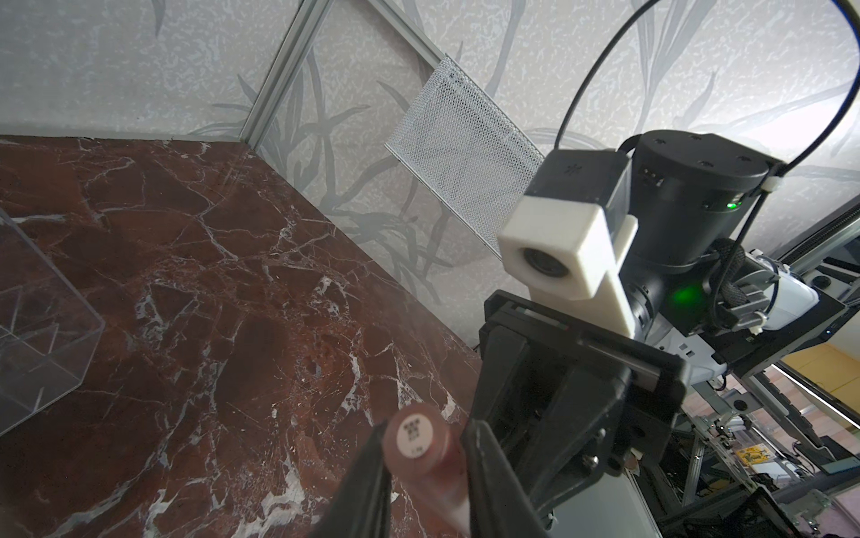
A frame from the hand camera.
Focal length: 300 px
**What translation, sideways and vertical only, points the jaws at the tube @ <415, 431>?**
left 0.1 in; up 0.6 in

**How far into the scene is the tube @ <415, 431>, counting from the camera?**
approx. 3.1 in

